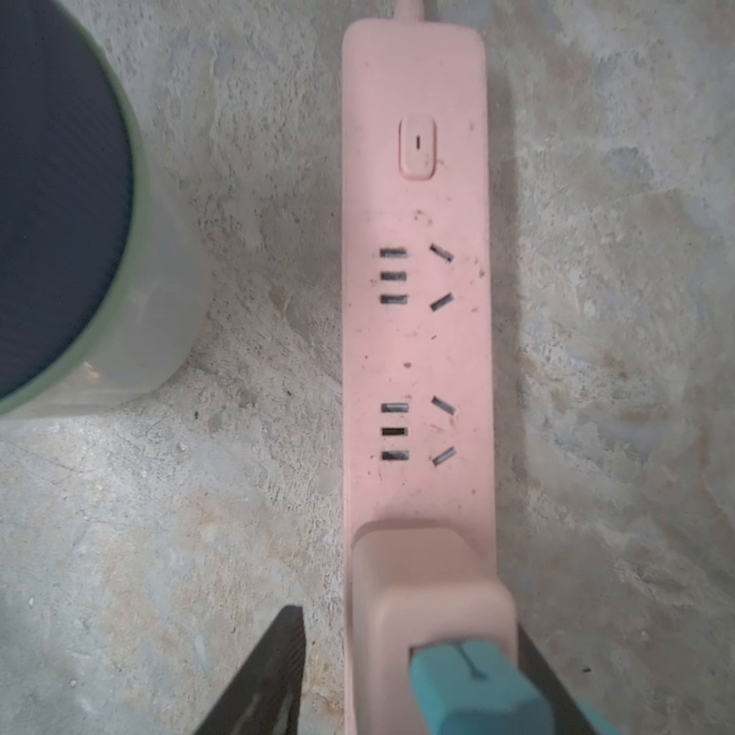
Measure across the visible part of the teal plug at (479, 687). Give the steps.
True size ≈ 1.9 cm
Opposite edges: (411, 687), (536, 687)
Size in pixels = 536 - 411 = 125 px
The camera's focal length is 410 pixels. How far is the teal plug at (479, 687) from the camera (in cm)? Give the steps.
Depth = focal length × true size / size in pixels = 410 × 1.9 / 125 = 6.2 cm
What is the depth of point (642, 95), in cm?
16.5
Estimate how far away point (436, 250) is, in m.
0.123
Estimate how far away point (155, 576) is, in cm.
13.9
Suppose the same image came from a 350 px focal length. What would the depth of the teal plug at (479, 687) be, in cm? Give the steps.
Depth = focal length × true size / size in pixels = 350 × 1.9 / 125 = 5.3 cm
